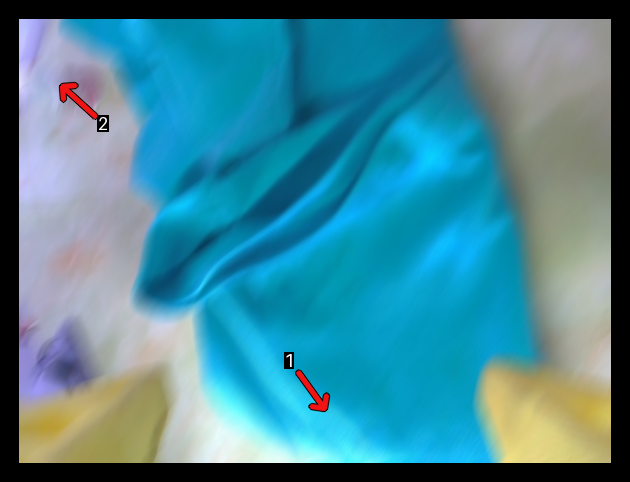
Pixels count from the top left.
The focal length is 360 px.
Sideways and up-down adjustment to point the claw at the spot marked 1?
0.2 cm to the right, 8.0 cm down
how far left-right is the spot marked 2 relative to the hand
20.6 cm to the left
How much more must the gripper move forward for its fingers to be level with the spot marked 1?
6.0 cm
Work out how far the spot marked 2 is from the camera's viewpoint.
28.4 cm
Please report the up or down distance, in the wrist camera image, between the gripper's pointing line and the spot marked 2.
6.6 cm up
